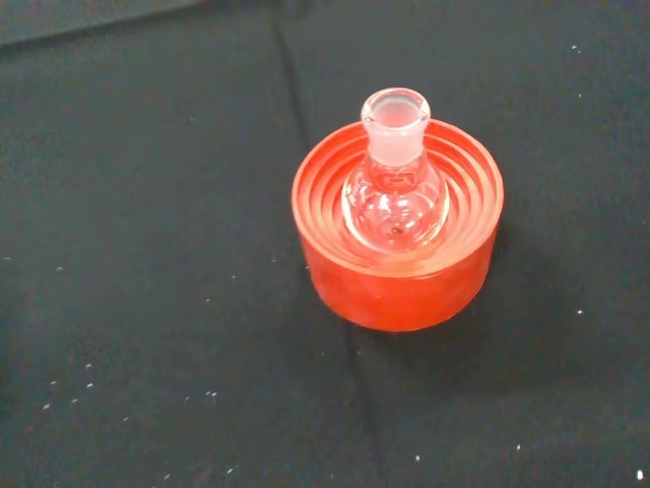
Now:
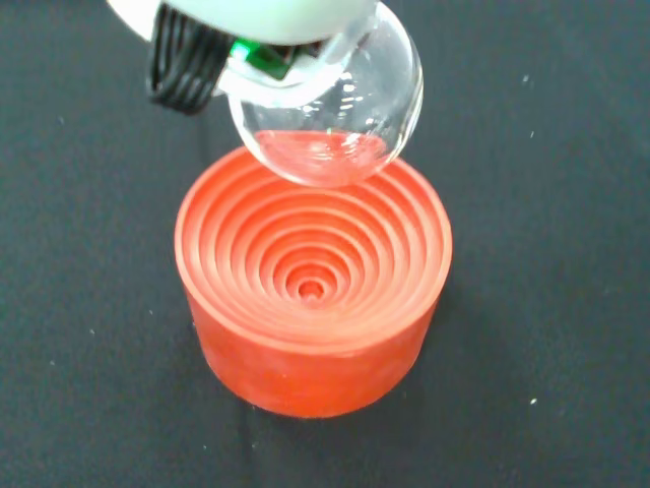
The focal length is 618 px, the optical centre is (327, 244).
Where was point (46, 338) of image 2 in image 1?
[200, 283]
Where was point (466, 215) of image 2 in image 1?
[522, 168]
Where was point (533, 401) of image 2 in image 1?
[580, 311]
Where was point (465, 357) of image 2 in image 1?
[522, 282]
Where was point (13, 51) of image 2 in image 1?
[145, 66]
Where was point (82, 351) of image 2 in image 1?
[228, 291]
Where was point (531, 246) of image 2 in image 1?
[579, 190]
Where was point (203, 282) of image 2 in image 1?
[314, 231]
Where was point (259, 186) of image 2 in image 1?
[353, 157]
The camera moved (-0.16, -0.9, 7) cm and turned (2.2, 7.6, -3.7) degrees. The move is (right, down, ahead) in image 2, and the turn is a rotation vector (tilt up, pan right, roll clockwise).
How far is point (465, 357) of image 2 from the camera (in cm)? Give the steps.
Match in image 1: (522, 282)
Lens distortion: small
Corrected for the turn = (522, 282) rotated by (-2.2, -7.6, 3.7) degrees = (432, 314)
Shift in y = 314 - 357 = -43 px
Pixels from centre = 314 - 244 = 70 px
Depth = (focal length × move down - pixels from centre × move ahead) / shift = (618 × (-0.9) - 70 × 7) / (-43) = (-556.2 - 490) / (-43) = -1046.2 / (-43) = 24.3 cm
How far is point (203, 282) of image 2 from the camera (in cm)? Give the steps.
Match in image 1: (314, 231)
Lens distortion: small
Corrected for the turn = (314, 231) rotated by (-2.2, -7.6, 3.7) degrees = (231, 251)
Shift in y = 251 - 282 = -31 px
Pixels from centre = 251 - 244 = 7 px
Depth = (focal length × move down - pixels from centre × move ahead) / shift = (618 × (-0.9) - 7 × 7) / (-31) = (-556.2 - 49) / (-31) = -605.2 / (-31) = 19.5 cm
